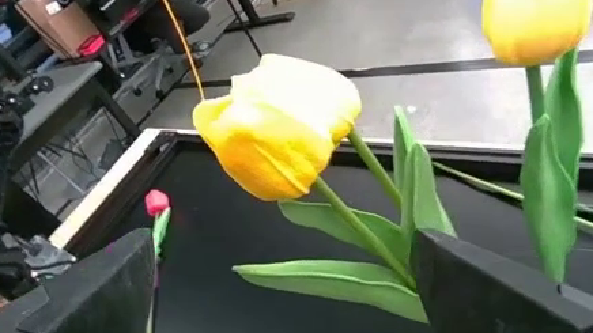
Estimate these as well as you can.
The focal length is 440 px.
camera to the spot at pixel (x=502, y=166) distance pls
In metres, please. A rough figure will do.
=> 0.5
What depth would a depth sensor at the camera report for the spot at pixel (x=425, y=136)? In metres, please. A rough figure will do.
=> 1.8
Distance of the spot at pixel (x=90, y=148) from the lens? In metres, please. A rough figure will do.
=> 3.3
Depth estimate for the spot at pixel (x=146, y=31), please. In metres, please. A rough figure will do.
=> 3.1
